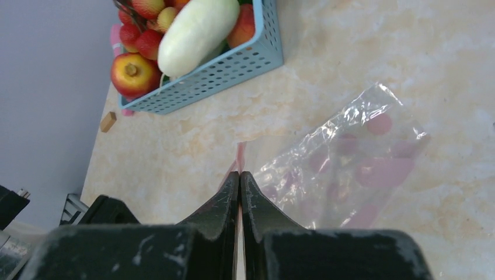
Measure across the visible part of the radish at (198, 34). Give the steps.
Physical span: about 5.7 cm
Edge pixels: (178, 14), (213, 49)
Span in pixels = sqrt((213 - 178)^2 + (49 - 14)^2) = 49 px
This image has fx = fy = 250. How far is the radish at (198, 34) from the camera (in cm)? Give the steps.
Depth = focal length * physical span / span in pixels = 250 * 5.7 / 49 = 29.1 cm
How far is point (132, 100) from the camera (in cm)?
44.0
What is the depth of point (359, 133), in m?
0.29
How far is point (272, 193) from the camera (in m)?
0.33
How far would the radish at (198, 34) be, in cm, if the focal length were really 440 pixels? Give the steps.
Depth = focal length * physical span / span in pixels = 440 * 5.7 / 49 = 51.2 cm
